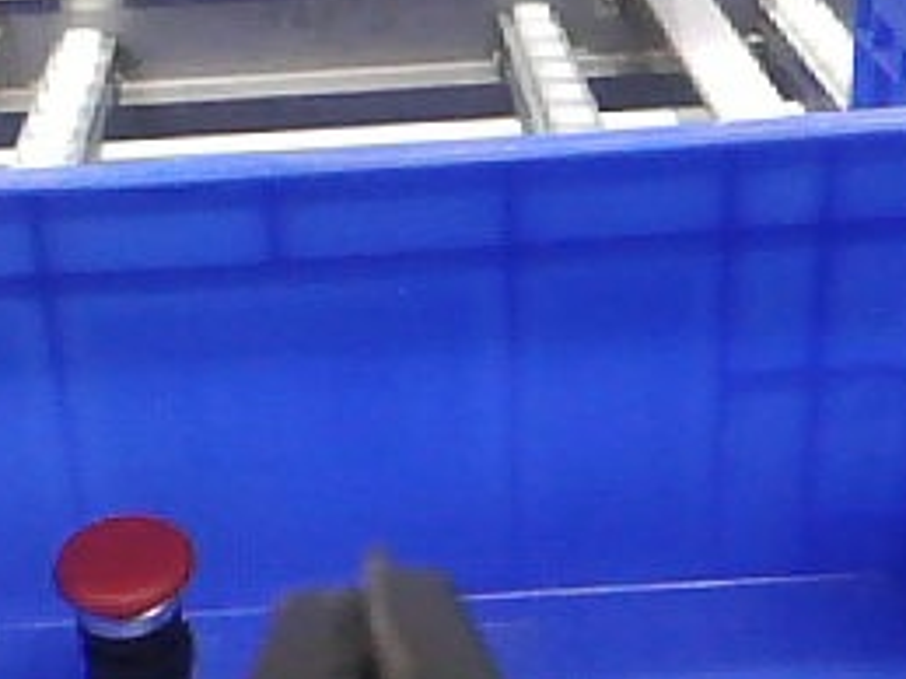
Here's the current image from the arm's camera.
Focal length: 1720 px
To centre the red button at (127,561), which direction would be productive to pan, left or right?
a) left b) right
a) left
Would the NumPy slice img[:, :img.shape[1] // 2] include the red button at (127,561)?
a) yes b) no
a) yes
